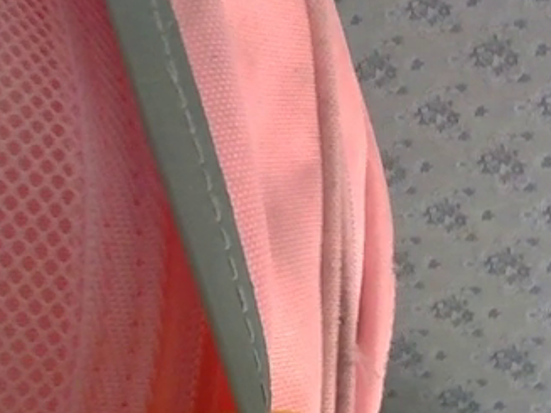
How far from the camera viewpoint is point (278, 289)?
0.377 feet

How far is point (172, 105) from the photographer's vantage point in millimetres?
79

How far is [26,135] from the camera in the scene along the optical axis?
91mm

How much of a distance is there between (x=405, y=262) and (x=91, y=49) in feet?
2.402

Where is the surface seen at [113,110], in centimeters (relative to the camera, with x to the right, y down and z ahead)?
(-2.4, -1.4, 9.6)

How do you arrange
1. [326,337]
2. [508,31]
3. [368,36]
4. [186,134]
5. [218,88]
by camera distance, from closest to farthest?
[186,134], [218,88], [326,337], [508,31], [368,36]

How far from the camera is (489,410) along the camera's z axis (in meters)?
0.800

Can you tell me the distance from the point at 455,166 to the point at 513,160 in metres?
0.061

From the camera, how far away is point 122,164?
9.6 centimetres

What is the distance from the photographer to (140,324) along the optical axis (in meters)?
0.097

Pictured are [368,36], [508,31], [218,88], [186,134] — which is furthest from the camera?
[368,36]

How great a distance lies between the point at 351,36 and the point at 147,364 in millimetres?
707

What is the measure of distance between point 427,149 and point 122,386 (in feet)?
2.277

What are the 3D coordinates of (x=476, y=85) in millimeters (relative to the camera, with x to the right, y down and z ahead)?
(215, -130, 716)

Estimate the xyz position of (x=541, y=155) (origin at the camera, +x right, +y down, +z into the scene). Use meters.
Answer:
(0.280, -0.053, 0.705)

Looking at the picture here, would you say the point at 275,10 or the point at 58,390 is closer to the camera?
the point at 58,390

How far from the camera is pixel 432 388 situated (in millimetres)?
825

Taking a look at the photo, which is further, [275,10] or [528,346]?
[528,346]

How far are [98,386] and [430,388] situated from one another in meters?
0.788

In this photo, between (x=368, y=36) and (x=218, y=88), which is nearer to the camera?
(x=218, y=88)

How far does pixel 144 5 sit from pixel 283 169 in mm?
47

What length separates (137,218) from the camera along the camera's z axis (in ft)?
0.318

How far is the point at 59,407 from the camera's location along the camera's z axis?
0.092 m
